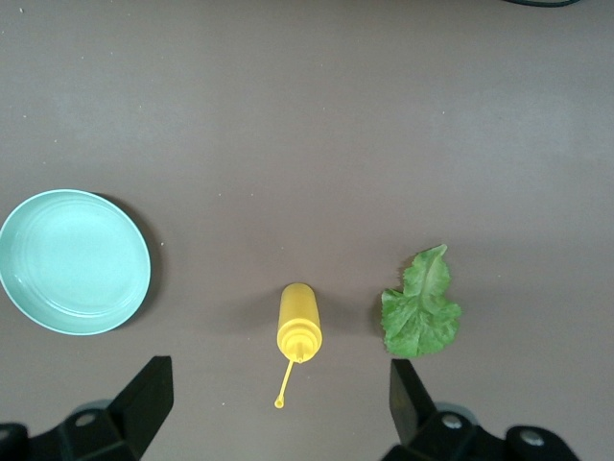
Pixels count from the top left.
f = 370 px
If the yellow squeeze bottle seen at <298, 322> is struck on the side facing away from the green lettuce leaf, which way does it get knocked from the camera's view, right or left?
right
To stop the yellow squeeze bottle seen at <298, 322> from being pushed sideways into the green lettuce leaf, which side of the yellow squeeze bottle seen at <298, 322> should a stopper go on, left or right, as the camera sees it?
right
